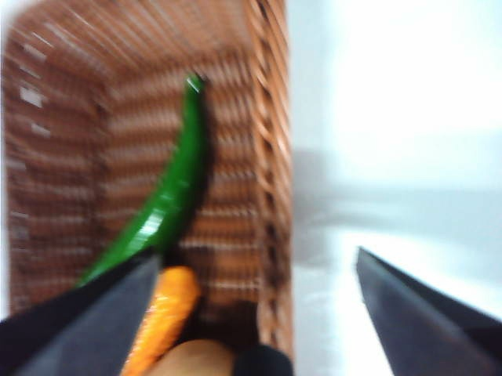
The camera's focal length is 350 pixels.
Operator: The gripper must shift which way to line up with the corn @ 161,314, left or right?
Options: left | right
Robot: left
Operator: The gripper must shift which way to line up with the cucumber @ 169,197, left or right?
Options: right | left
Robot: left
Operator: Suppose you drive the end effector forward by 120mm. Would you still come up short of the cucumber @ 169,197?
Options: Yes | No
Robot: No
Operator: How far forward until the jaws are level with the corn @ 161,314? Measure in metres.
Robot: 0.025m
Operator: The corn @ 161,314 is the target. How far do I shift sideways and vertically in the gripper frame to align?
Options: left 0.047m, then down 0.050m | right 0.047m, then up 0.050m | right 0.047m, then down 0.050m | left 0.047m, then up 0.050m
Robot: left 0.047m, then down 0.050m
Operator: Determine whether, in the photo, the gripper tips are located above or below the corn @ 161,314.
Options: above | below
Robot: above
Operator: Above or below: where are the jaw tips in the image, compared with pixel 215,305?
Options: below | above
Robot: above
